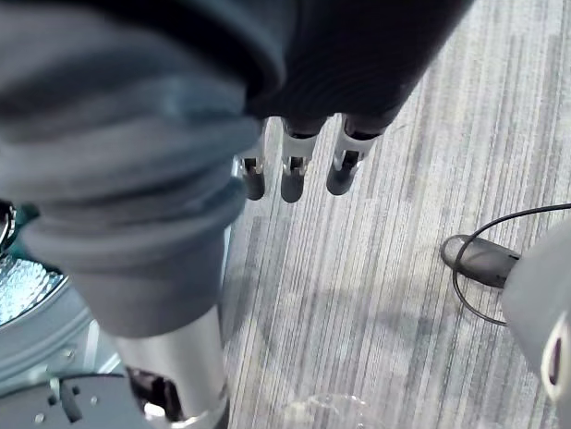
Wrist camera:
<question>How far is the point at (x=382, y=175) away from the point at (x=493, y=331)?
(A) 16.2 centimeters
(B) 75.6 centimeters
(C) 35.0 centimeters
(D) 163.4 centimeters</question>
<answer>(C) 35.0 centimeters</answer>
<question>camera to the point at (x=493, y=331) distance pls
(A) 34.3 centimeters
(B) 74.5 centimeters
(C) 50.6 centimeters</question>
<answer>(C) 50.6 centimeters</answer>
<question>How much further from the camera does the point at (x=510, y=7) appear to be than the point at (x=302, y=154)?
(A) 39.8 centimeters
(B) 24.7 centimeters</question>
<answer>(A) 39.8 centimeters</answer>
